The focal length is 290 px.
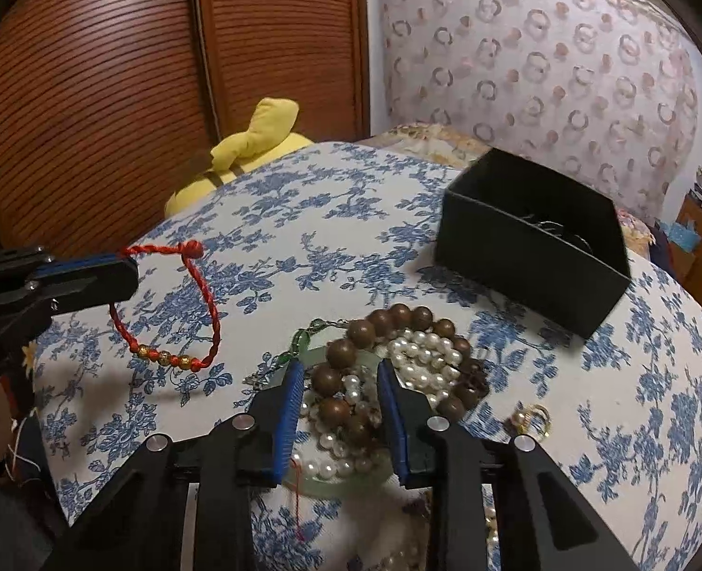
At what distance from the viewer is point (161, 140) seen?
1.951ft

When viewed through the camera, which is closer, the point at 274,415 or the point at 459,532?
the point at 459,532

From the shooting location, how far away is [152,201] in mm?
651

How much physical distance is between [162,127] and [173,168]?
0.131 meters

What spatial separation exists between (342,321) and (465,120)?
2100 mm

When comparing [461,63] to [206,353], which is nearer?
[206,353]

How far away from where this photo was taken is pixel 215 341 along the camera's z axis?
0.424 ft

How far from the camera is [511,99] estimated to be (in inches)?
55.03

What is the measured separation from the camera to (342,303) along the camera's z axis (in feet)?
0.586

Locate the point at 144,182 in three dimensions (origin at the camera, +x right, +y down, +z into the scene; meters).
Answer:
(-0.555, -0.286, 0.608)

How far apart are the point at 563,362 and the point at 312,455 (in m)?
0.151

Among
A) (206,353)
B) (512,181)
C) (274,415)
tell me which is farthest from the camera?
(512,181)

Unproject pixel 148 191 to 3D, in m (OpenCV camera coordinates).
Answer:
(-0.551, -0.264, 0.629)

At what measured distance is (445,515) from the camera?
0.142 feet

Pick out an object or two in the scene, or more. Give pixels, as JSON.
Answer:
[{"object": "gold ring", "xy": [525, 421]}, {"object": "bracelet", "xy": [171, 307]}]

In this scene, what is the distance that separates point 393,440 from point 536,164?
0.254 metres

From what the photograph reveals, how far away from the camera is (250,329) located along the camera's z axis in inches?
6.57

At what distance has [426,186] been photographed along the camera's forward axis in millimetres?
285
